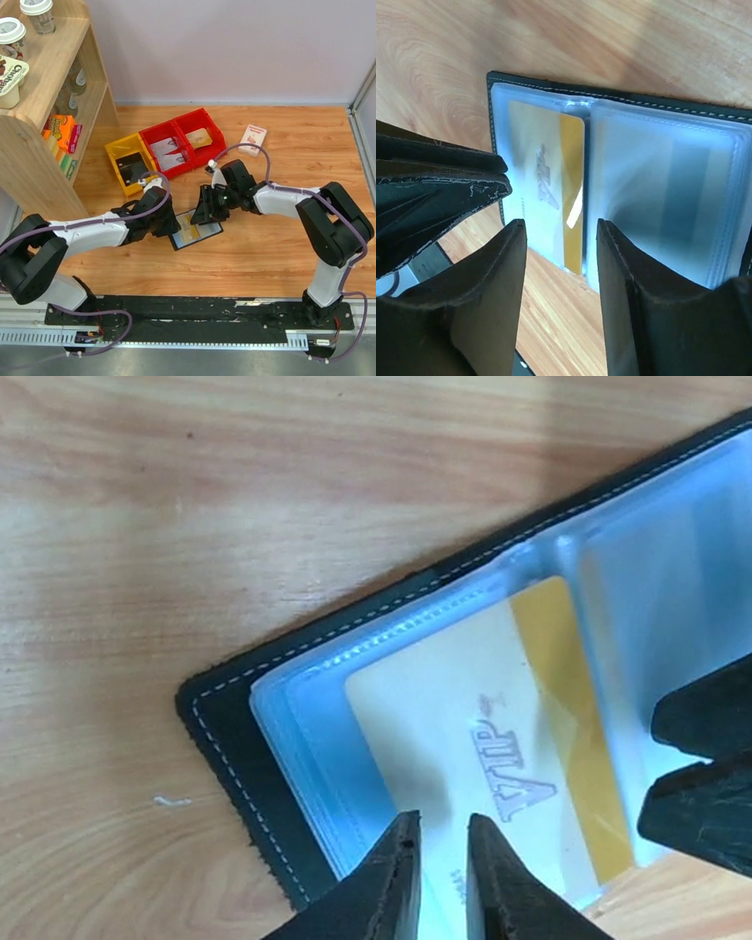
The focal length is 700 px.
> How far is the gold-striped credit card at (493,740) displaced sideways from the gripper fingers, in cm? A rough figure will do. Use a full sentence.
Centering the tool tip on the gold-striped credit card at (493,740) calls for a sideways translation of 1 cm to the right.
> What's the along-axis gap between the gripper tips and the gold-striped credit card at (493,740), in cm? A rough figure will do. Use a full sentence.
The forward distance from the fingertips along the gripper's pointing direction to the gold-striped credit card at (493,740) is 2 cm.
